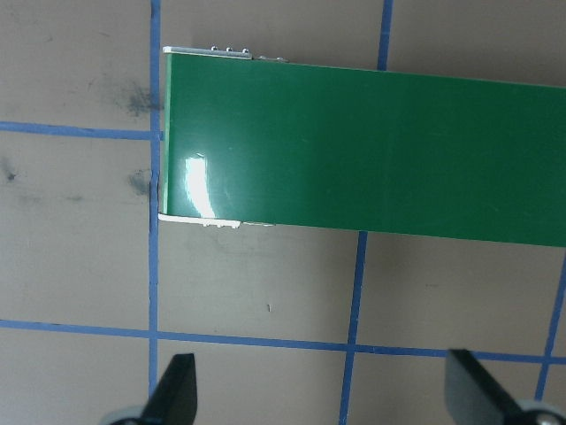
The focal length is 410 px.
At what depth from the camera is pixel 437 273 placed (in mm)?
484

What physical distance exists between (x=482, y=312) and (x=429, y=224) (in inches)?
6.76

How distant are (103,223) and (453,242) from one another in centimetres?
40.8

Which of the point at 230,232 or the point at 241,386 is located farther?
the point at 241,386

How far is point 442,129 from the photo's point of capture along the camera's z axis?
0.389m

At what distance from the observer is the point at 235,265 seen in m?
0.484

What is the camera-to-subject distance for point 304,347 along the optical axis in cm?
50.3

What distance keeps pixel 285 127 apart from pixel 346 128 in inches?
2.28

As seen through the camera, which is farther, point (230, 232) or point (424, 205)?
point (230, 232)

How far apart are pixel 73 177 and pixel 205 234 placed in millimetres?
162

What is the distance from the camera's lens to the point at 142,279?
48.8 centimetres

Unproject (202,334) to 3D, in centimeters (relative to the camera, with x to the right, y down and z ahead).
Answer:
(-10.5, 15.2, 50.1)

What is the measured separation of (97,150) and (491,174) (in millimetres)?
418

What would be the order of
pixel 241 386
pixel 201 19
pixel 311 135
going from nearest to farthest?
pixel 311 135
pixel 201 19
pixel 241 386

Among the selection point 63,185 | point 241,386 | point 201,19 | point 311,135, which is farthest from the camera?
point 241,386

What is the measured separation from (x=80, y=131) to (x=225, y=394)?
36.0 centimetres

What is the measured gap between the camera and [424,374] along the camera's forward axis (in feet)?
1.670

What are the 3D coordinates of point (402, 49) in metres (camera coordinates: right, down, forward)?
(0.123, -0.173, 0.439)

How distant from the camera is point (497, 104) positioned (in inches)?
15.18

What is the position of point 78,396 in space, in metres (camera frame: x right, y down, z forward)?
(-0.267, 0.237, 0.518)

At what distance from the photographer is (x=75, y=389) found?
1.693ft

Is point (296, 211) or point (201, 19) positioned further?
point (201, 19)

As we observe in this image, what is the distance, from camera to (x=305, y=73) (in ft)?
1.241
